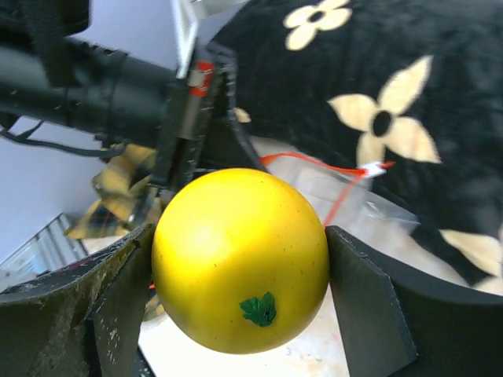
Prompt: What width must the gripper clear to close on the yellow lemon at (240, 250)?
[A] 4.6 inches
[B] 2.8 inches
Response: [B] 2.8 inches

